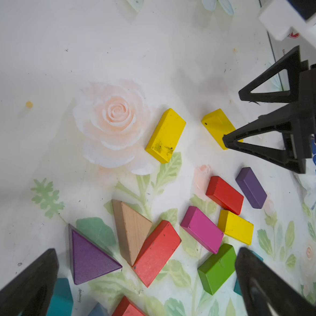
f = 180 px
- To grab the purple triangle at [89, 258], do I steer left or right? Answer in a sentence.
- The purple triangle at [89, 258] is positioned to the gripper's left.
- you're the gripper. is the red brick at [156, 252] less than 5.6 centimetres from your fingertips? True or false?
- False
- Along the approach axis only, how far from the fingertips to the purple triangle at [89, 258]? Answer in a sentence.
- For the fingertips to be even with the purple triangle at [89, 258], the arm must advance 3.8 centimetres.
